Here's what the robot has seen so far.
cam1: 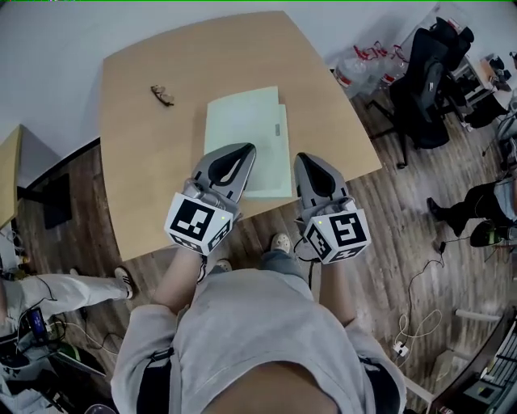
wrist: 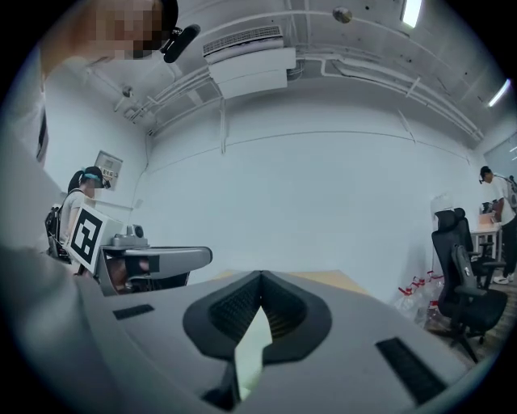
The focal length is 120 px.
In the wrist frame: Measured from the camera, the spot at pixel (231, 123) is 1.42 meters away.
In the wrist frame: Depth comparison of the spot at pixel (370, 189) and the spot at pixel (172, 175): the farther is the spot at pixel (172, 175).
